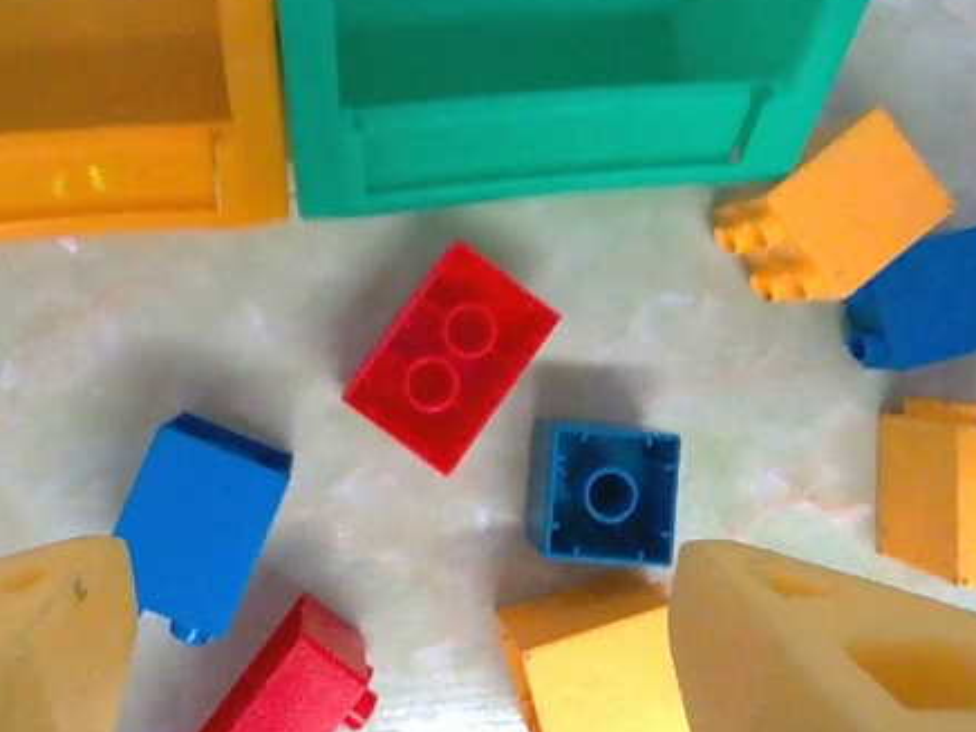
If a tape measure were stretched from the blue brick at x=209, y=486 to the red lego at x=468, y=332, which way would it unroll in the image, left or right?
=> Right
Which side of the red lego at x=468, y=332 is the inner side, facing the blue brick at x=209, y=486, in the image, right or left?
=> Left
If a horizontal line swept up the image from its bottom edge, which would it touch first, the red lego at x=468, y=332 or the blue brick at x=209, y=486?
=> The blue brick
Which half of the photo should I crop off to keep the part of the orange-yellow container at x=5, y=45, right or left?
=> Right
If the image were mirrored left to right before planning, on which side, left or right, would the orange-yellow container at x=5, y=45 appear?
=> Right
